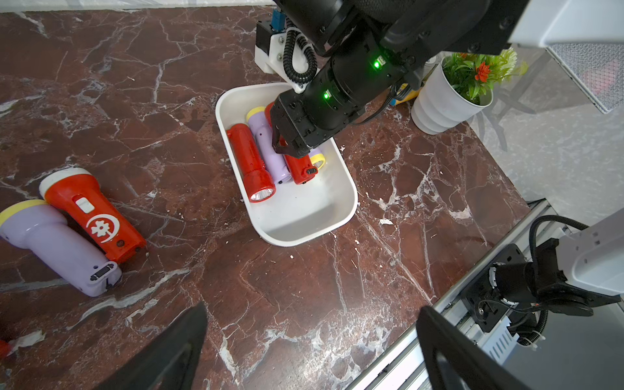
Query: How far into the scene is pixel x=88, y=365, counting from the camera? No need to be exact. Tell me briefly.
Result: Around 236 mm.
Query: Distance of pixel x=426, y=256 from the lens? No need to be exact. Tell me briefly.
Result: Somewhere near 408 mm.
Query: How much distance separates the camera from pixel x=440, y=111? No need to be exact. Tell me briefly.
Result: Looks like 465 mm.
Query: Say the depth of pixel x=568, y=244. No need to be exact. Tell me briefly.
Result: Somewhere near 316 mm.
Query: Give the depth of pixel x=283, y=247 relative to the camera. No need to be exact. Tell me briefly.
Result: 339 mm or so.
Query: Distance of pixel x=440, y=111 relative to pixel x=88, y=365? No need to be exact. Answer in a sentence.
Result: I get 659 mm.
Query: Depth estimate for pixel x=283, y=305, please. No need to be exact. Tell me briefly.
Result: About 311 mm.
